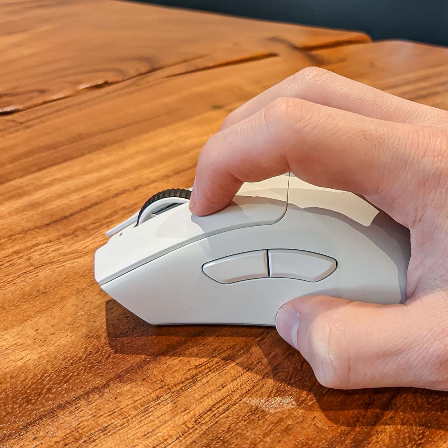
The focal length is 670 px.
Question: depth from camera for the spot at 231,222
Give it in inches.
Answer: It's roughly 9.9 inches from the lens.

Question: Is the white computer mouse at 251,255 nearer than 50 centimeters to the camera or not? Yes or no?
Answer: yes

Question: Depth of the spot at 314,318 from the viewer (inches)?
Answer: 9.3 inches from the camera.

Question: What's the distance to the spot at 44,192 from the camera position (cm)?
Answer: Roughly 32.7 centimeters from the viewpoint.

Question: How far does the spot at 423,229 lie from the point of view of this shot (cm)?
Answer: It's about 23.8 centimeters away.

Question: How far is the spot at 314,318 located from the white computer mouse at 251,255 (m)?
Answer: About 0.035 meters.

